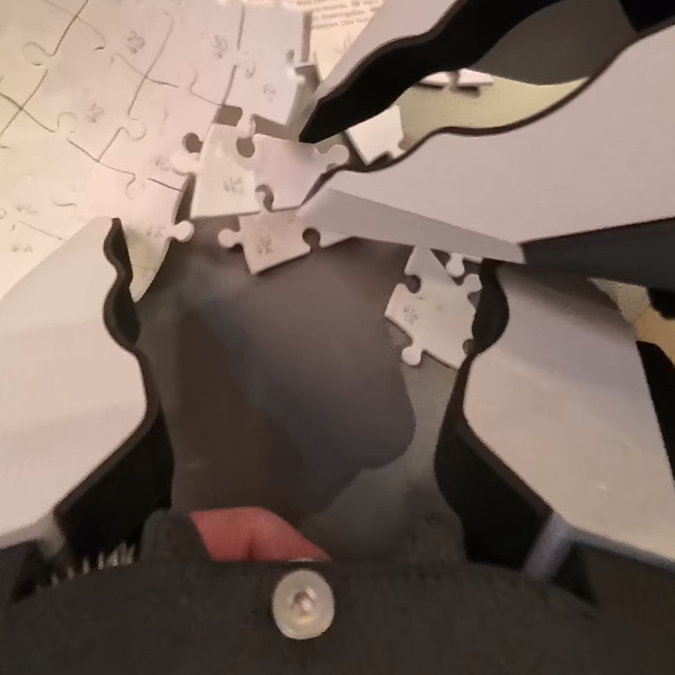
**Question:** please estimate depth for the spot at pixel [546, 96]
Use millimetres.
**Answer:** 169

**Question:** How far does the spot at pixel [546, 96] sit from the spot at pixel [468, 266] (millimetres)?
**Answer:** 69

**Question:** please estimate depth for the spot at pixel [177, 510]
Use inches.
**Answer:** 5.7

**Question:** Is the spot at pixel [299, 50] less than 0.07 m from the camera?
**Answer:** nope

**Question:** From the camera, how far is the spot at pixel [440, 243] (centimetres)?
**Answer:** 9.4

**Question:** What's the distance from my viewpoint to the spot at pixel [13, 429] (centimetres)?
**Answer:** 7.0

